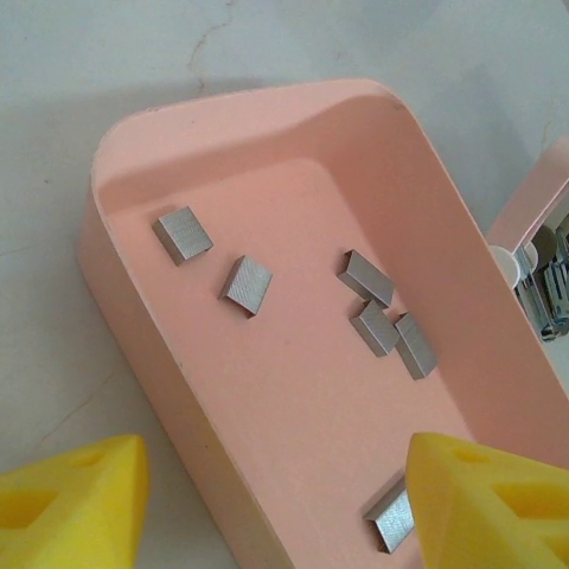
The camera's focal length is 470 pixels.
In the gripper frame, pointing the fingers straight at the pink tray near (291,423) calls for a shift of 1 cm right and 4 cm down.
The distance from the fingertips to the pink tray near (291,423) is 6 cm.
